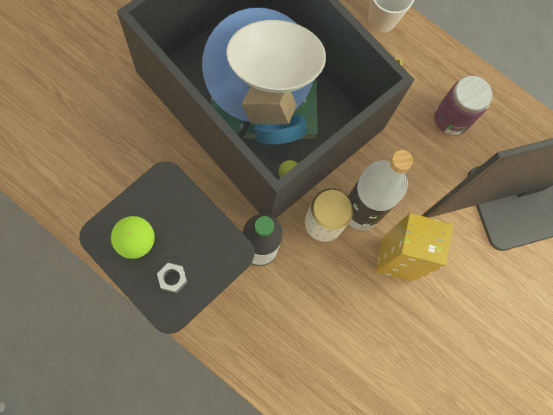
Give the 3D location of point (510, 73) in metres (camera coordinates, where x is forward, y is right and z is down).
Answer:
(2.105, 0.776, -0.443)

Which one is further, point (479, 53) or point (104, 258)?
point (479, 53)

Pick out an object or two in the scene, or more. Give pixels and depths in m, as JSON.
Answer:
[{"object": "nut", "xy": [167, 270], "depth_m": 0.933}]

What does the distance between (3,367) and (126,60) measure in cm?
101.5

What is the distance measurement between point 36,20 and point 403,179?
79.9 cm

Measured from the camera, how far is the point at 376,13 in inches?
48.88

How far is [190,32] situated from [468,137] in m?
0.587

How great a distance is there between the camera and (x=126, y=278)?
3.103 feet

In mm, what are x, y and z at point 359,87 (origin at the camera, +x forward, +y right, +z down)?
(1185, 156, -224)

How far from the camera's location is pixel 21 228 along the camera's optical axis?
1870 mm

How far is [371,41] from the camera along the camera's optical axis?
105.1 cm

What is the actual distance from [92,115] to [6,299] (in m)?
0.854

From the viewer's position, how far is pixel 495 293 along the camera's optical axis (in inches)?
46.58

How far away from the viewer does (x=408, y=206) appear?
121.5 centimetres

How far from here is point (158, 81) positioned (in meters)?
1.137

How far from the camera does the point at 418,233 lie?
3.302 feet

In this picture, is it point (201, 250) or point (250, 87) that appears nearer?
point (201, 250)

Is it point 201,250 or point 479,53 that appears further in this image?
point 479,53
